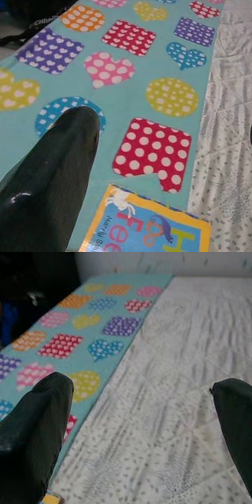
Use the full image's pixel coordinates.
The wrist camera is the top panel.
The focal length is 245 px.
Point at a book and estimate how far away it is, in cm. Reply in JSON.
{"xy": [147, 230], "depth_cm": 37.9}
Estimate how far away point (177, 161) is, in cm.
48.5
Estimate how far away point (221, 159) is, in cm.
51.6
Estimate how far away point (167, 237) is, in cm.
37.9
